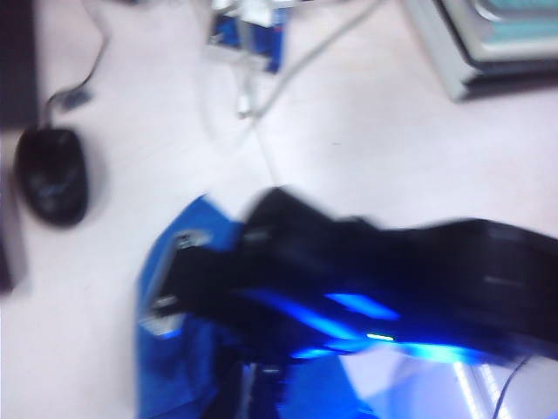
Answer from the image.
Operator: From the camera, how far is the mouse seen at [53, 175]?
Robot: 37.6 cm
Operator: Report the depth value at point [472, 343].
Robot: 17.3 cm
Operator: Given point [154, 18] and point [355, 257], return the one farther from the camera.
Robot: point [154, 18]
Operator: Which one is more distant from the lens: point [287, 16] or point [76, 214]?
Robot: point [287, 16]
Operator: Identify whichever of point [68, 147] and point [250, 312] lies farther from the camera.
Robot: point [68, 147]
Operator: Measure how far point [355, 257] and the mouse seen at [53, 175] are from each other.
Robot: 31.8 cm
